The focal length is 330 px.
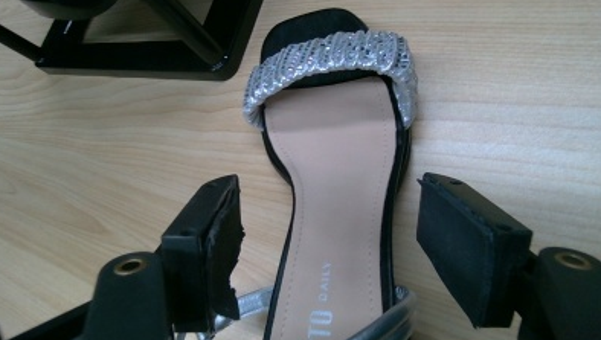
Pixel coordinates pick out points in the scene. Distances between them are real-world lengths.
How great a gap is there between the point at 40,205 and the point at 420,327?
1.076ft

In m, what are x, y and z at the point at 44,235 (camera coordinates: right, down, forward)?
(-0.219, 0.056, 0.283)

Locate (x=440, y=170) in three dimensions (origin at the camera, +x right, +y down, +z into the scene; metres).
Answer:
(0.072, 0.000, 0.170)

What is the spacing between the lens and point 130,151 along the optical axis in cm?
27.2

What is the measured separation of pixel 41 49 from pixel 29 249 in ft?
0.70

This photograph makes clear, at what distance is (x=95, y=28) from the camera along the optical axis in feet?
1.17

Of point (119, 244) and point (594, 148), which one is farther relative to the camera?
point (119, 244)

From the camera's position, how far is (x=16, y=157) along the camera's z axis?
34.0 centimetres

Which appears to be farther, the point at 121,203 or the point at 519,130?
the point at 121,203

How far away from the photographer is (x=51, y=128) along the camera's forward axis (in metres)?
0.33

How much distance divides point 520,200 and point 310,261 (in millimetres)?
101

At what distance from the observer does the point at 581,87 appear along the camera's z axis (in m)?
0.16

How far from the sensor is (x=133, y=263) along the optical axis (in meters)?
0.07

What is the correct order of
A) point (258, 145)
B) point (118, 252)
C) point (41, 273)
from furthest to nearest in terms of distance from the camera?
point (41, 273)
point (118, 252)
point (258, 145)

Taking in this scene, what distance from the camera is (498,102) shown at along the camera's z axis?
6.64 inches

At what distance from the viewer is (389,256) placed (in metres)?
0.13

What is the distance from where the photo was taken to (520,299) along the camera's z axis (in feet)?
0.22

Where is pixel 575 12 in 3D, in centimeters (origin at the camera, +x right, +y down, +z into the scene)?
(14.0, -8.0, 16.7)

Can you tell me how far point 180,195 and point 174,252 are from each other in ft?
0.58

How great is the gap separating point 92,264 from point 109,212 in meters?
0.04

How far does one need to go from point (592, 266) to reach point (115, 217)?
0.28 metres

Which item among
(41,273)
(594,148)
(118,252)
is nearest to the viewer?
(594,148)
